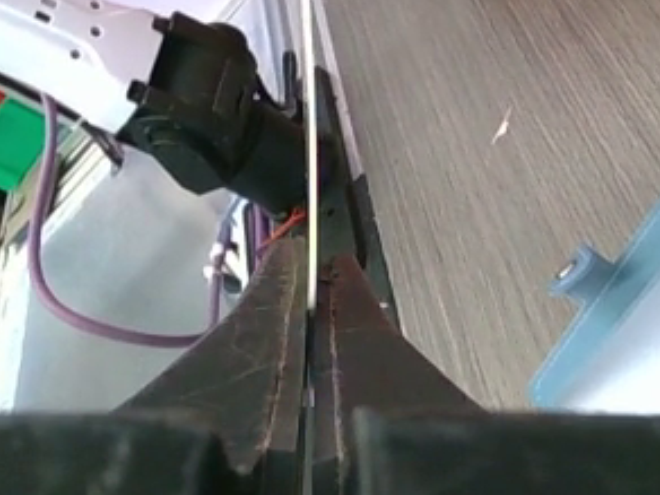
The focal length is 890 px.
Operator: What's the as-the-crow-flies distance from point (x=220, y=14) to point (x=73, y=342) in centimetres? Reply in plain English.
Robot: Taking depth into account, point (x=220, y=14) and point (x=73, y=342) are 34.2 centimeters apart.
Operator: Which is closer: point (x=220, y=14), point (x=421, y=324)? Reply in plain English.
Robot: Of point (x=220, y=14) and point (x=421, y=324), the lower depth value goes to point (x=421, y=324).
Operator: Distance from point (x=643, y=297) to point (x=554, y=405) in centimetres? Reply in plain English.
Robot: A straight line from point (x=554, y=405) to point (x=643, y=297) would be 5.9 centimeters long.
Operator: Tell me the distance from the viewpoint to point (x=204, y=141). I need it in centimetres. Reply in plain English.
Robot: Measured from the camera, point (x=204, y=141) is 51.6 centimeters away.
